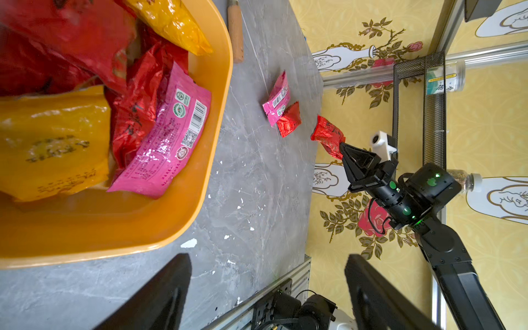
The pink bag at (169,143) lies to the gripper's left.
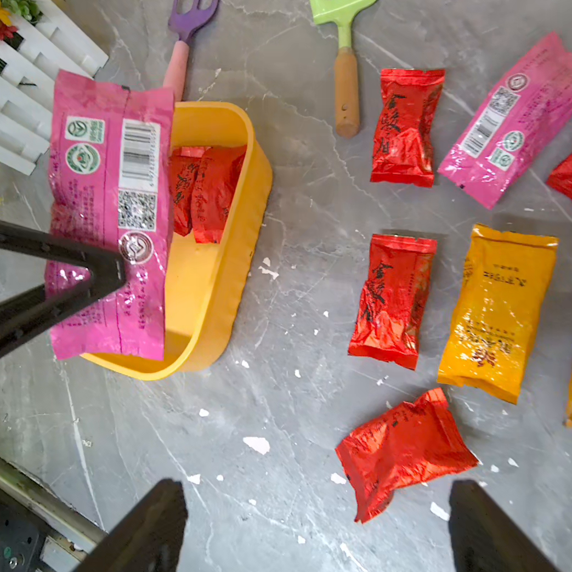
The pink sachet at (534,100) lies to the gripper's right.
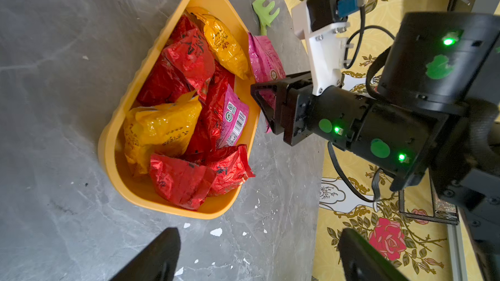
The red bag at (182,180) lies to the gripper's left.
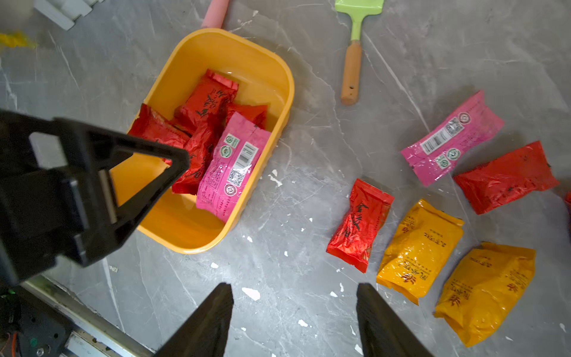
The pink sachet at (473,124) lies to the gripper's right.
